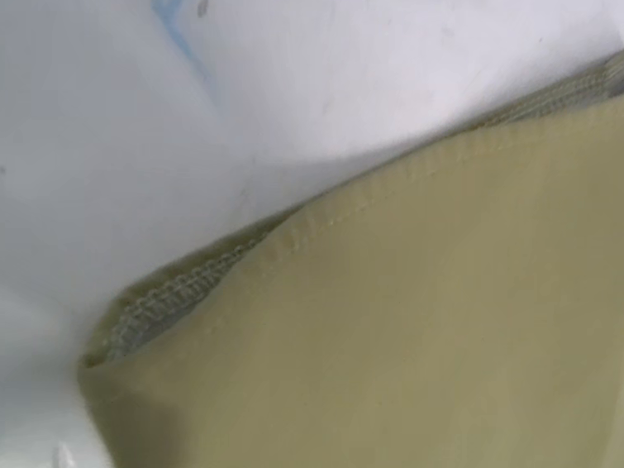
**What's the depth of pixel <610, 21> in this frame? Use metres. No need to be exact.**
about 0.19 m

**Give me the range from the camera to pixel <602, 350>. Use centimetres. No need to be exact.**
about 22 cm

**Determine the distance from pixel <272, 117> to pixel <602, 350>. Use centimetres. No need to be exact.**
about 18 cm

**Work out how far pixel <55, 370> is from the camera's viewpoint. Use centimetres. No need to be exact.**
about 10 cm

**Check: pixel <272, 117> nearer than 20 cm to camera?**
yes

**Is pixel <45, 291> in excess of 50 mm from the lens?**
yes

